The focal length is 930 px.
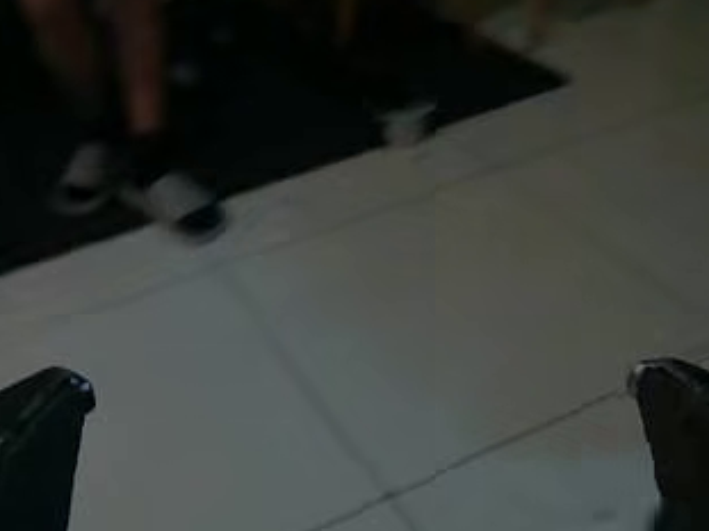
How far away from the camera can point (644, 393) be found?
0.117m

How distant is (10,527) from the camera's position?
7.8 cm

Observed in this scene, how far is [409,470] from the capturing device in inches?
44.71

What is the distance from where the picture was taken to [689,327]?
129.4 centimetres

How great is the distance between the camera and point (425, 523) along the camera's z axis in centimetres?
107.3

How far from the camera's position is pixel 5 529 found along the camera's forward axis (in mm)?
78

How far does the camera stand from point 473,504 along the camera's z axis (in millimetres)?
1088
